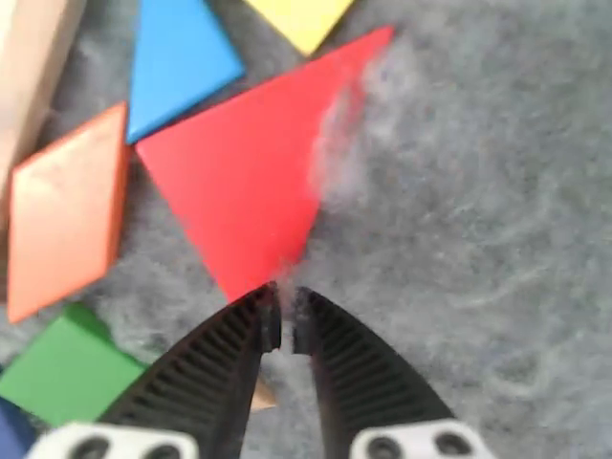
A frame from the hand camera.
is the camera less than 0.3 metres away from the surface at (307, 266) Answer: Yes.
is the camera less than 0.06 metres away from the surface at (282, 316) Answer: No.
is the camera less than 0.31 metres away from the carpet at (477, 239) Answer: Yes.
is the camera less than 0.24 metres away from the red triangle at (239, 182) Answer: Yes.
